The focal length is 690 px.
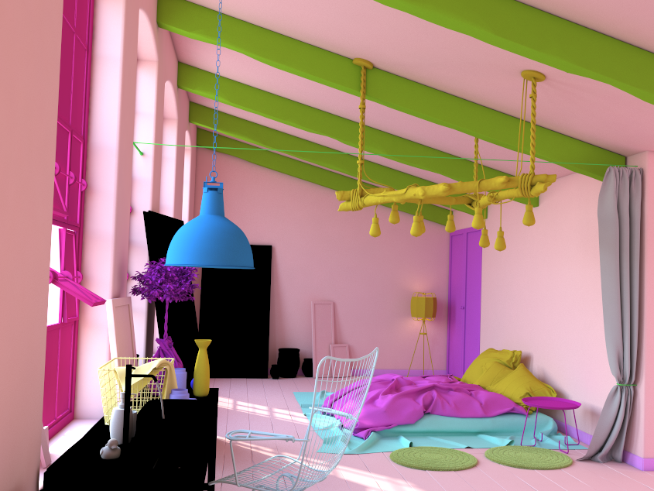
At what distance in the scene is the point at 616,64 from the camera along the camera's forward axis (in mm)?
4430

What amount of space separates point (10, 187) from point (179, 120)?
20.7 feet

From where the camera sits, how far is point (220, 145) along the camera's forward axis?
1164 centimetres

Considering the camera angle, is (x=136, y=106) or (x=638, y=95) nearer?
(x=638, y=95)

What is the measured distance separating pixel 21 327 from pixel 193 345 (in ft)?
14.2

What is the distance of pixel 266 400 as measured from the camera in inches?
364

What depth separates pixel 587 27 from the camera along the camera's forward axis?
4423 mm

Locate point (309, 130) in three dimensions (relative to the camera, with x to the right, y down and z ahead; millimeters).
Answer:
(-212, -1384, 8297)

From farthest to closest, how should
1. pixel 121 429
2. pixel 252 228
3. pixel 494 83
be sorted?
pixel 252 228, pixel 494 83, pixel 121 429

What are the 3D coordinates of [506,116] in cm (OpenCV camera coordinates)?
(170, -122, 645)

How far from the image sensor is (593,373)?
7.06 meters

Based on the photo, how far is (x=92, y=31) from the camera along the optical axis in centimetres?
453

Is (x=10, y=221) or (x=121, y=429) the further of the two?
(x=121, y=429)

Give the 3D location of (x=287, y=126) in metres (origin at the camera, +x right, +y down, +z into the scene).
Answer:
(-0.55, -1.66, 9.62)

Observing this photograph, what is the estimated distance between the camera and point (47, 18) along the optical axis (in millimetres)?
2822

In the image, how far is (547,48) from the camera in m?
4.38

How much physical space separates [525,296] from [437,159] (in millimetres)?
2154

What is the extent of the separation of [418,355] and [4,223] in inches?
402

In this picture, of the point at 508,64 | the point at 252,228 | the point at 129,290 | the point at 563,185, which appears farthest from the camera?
the point at 252,228

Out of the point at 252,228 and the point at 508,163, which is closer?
the point at 508,163

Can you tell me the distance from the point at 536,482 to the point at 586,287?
2442 millimetres

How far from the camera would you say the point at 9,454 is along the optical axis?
2546mm

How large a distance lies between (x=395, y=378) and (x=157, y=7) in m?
5.00
